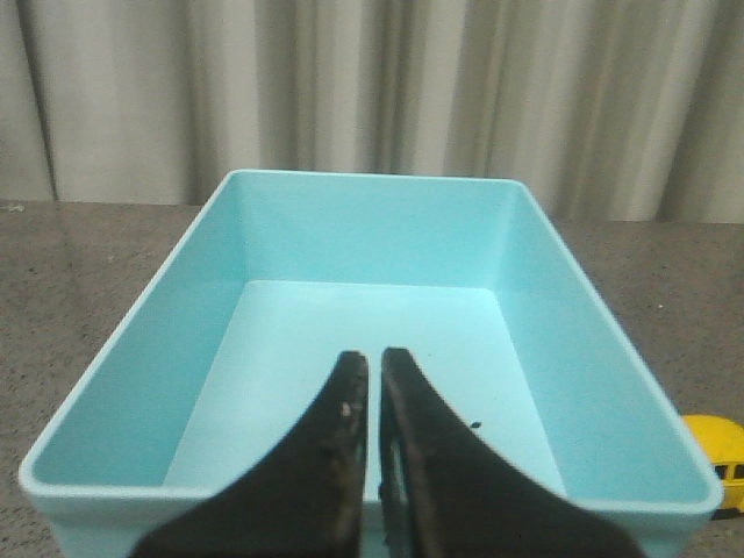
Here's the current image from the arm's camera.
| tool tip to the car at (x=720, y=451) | 27.6 cm |
